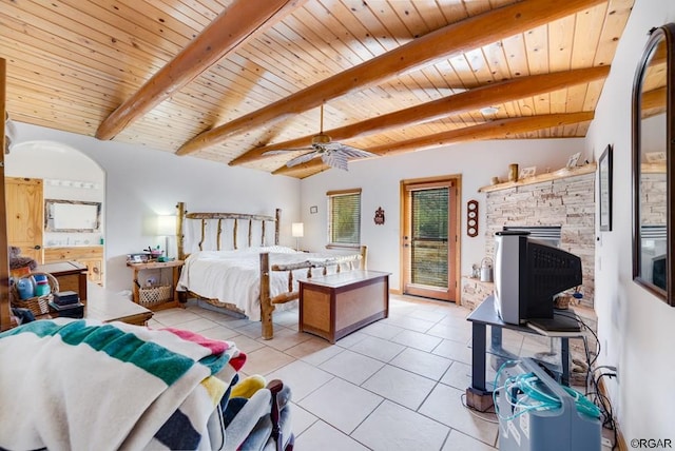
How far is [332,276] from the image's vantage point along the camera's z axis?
374cm

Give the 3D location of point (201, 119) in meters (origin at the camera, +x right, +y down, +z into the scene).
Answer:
(-1.87, -1.46, 4.03)

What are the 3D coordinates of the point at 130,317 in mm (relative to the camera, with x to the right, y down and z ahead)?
(-1055, 470, 1485)

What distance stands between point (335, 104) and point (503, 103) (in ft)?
6.19

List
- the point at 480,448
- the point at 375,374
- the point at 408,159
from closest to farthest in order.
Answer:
1. the point at 480,448
2. the point at 375,374
3. the point at 408,159

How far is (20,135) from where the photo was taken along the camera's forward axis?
3498 millimetres

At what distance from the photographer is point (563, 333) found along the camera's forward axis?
1.56 metres

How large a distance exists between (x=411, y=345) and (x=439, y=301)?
2043mm

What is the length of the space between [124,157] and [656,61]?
17.7 feet

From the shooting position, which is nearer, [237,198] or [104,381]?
[104,381]

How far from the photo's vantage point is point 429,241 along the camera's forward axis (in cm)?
522

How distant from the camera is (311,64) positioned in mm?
2865

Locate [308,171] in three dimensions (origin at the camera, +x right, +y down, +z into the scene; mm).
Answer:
(-659, -1234, 6625)

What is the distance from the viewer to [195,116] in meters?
3.93

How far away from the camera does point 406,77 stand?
2.92 metres

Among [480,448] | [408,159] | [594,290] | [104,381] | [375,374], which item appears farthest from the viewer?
[408,159]

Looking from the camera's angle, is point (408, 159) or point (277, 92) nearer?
point (277, 92)

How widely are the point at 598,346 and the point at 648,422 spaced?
1.37m

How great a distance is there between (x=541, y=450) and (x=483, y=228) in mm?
3793

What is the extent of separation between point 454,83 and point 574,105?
1349 mm

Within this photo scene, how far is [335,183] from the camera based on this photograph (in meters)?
6.37

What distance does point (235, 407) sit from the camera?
3.10 feet

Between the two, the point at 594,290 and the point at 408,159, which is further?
the point at 408,159
